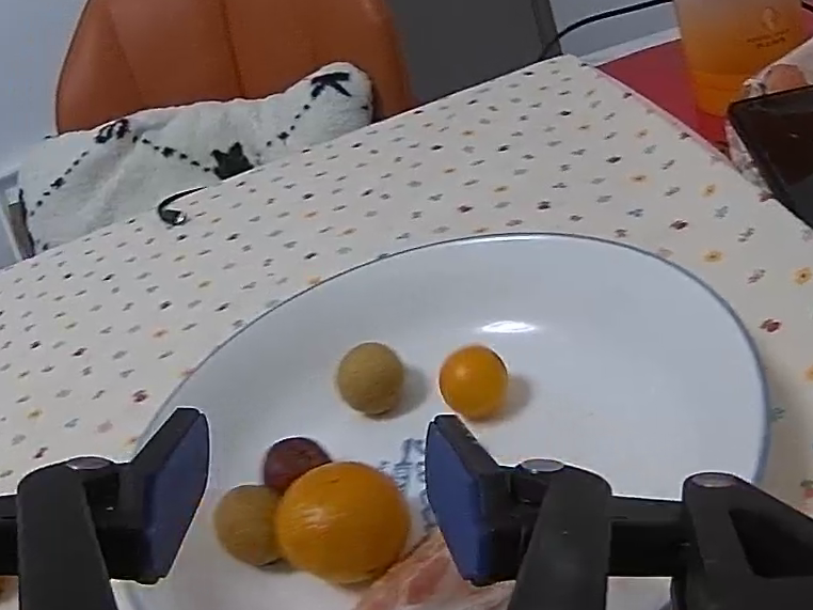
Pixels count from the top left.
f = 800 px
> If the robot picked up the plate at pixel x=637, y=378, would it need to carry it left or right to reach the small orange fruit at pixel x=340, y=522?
left
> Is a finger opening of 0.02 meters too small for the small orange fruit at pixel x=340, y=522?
yes
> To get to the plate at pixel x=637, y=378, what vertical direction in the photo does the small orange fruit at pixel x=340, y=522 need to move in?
up
